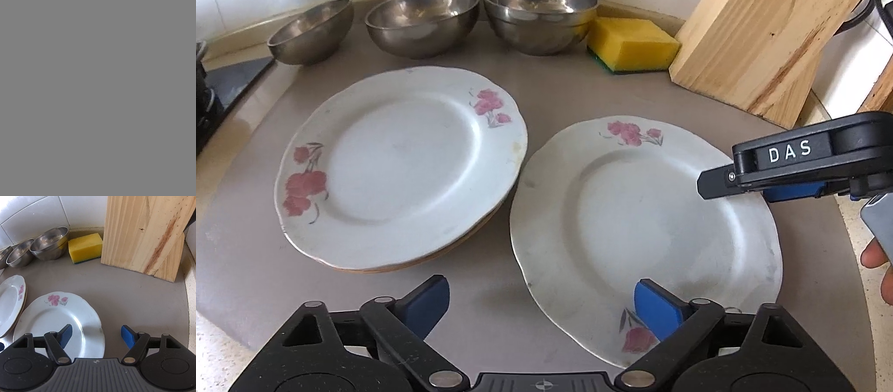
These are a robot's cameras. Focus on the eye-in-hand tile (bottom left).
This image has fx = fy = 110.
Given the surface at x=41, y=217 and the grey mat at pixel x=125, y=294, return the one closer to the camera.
The grey mat at pixel x=125, y=294 is nearer.

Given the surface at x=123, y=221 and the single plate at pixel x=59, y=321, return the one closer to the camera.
The surface at x=123, y=221 is nearer.

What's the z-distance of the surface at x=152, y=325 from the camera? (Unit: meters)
Roughly 0.153 m from the viewpoint.

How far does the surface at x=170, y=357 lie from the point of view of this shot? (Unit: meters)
0.050 m or so.

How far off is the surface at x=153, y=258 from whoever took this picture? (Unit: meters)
Approximately 0.165 m.

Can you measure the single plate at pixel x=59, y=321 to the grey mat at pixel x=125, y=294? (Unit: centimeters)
Around 12.1 cm, point to point.

